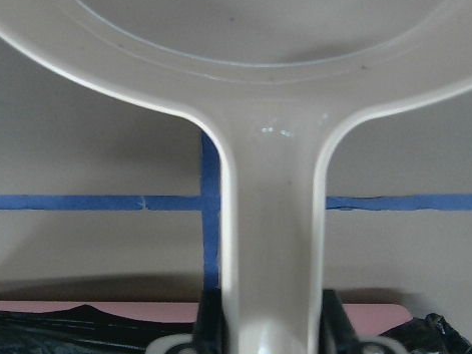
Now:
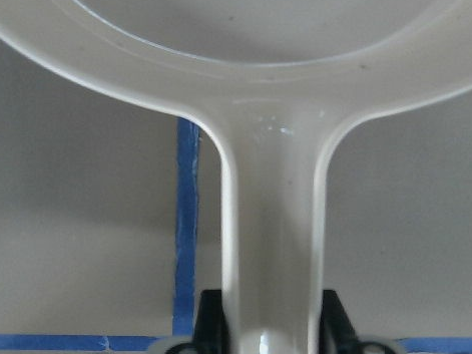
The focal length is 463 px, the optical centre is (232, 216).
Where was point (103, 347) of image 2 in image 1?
[140, 208]
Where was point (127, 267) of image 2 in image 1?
[160, 130]
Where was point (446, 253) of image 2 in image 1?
[450, 113]
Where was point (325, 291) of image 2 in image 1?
on the gripper
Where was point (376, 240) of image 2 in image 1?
hidden
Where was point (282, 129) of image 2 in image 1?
moved
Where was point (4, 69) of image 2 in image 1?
out of view
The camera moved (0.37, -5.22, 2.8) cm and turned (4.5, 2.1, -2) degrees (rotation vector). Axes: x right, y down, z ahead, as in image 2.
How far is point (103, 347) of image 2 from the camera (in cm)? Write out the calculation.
Same point in image 1: (140, 208)
Lens distortion: small
With the camera's turn undone = (140, 208) rotated by (-4.5, -2.1, 2) degrees = (122, 241)
Disparity in y = 241 - 347 = -106 px
Pixels from centre = 241 - 216 = 25 px
Depth = (focal length * move down - pixels from centre * move ahead) / disparity = (463 * (-5.22) - 25 * 2.8) / (-106) = (-2416.86 - 70) / (-106) = -2486.86 / (-106) = 23.5 cm
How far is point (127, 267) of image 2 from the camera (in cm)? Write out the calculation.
Same point in image 1: (160, 130)
Lens distortion: small
With the camera's turn undone = (160, 130) rotated by (-4.5, -2.1, 2) degrees = (146, 164)
Disparity in y = 164 - 267 = -103 px
Pixels from centre = 164 - 216 = -52 px
Depth = (focal length * move down - pixels from centre * move ahead) / disparity = (463 * (-5.22) - (-52) * 2.8) / (-103) = (-2416.86 - (-145.6)) / (-103) = -2271.26 / (-103) = 22.1 cm
